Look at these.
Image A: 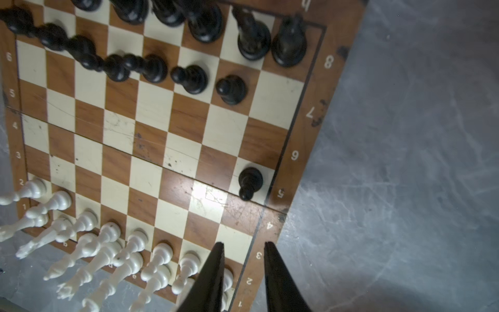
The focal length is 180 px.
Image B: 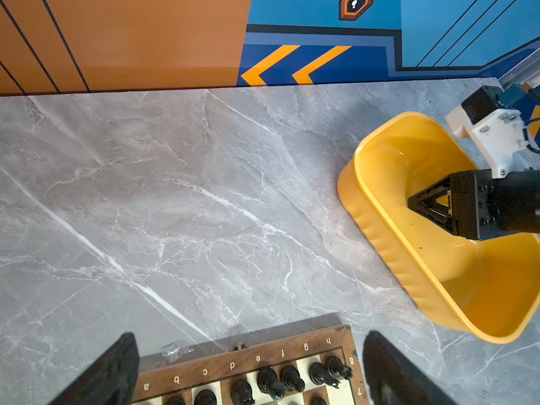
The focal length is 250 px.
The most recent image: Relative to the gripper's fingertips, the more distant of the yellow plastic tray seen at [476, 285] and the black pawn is the yellow plastic tray.
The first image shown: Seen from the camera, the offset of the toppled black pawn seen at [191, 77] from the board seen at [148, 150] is 40 mm to the right, 38 mm up and 28 mm back.
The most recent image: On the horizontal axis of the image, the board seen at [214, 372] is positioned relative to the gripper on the left.
